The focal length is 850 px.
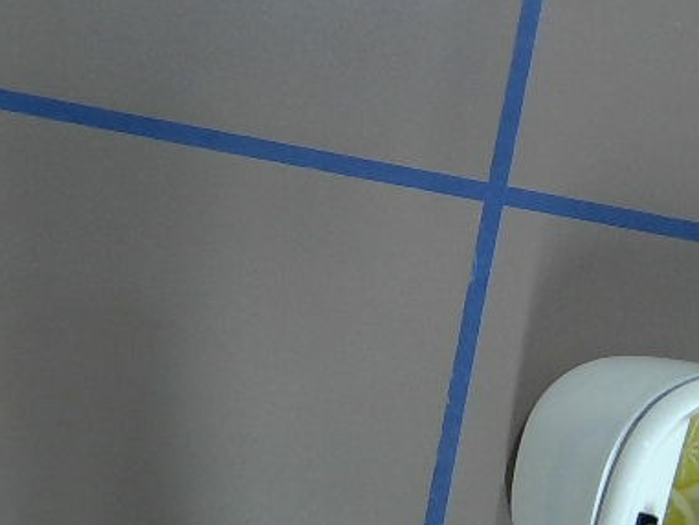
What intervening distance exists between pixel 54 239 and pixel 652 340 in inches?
12.22

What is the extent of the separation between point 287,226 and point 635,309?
186mm

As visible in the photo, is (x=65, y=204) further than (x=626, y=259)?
No

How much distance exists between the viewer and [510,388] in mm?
439

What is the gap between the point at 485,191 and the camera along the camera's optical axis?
1.443 ft

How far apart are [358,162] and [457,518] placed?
7.48 inches

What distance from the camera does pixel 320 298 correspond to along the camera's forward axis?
43.0cm

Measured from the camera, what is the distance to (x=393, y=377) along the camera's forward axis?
1.422ft

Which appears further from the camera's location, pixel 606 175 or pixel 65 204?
pixel 606 175

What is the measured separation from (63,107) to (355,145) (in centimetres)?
14.6

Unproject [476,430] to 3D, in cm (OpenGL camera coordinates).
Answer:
(6.5, -8.7, -43.7)

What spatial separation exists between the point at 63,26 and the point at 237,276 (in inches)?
5.90

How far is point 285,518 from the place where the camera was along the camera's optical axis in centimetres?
42.7

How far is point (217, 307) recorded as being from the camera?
425 mm

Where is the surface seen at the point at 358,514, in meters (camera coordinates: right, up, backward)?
(0.005, -0.129, -0.430)

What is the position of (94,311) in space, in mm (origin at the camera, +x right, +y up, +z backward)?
(-127, -24, -419)

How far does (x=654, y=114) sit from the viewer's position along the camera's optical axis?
450mm

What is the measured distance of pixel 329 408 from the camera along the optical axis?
43.0 cm

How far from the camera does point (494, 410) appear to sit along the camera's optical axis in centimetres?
43.8

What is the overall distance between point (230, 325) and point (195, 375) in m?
0.030
